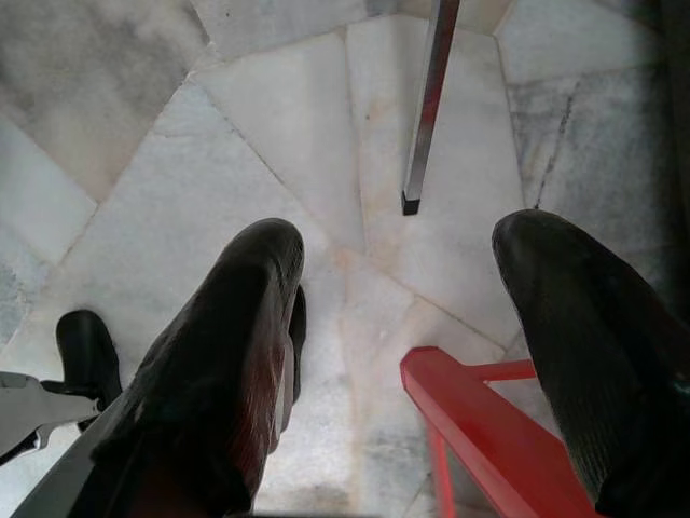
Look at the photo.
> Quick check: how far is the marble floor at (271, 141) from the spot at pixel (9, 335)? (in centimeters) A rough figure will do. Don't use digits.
forty-eight centimetres
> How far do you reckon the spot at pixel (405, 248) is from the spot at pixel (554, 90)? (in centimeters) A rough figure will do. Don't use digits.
thirty-four centimetres
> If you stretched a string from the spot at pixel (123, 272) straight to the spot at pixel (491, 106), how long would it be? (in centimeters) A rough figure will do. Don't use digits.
sixty centimetres
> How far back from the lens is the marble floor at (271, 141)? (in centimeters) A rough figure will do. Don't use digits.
sixty-four centimetres
